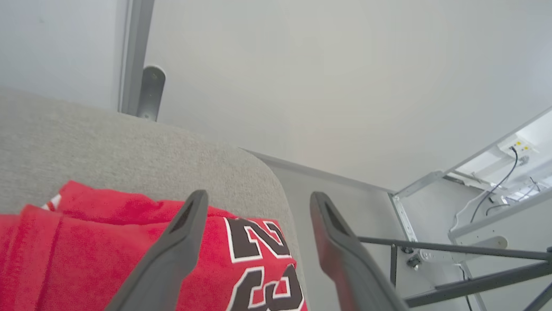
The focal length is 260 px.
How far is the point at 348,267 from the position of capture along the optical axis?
7.3cm

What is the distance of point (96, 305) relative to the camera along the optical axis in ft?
0.475

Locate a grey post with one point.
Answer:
(135, 37)

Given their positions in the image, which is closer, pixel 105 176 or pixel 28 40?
pixel 105 176

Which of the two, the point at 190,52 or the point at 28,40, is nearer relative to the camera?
the point at 28,40

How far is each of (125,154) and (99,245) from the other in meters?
0.124

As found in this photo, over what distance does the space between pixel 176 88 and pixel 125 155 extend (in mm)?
357

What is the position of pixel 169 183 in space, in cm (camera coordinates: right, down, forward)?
(-10.9, 2.9, 26.1)

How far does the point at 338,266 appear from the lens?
3.09 inches

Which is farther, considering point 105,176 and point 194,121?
point 194,121

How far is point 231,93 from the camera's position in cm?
60.4

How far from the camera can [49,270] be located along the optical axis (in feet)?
0.440

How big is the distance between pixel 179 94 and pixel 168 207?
0.444 m

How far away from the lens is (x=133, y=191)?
0.233 meters

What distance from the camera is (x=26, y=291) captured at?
125mm

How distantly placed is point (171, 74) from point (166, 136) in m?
0.300

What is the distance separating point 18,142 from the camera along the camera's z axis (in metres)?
0.204

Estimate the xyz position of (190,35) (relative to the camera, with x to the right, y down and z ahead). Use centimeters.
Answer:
(-16.2, -22.7, 47.7)

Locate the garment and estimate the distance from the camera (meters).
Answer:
(76, 259), 0.142 meters
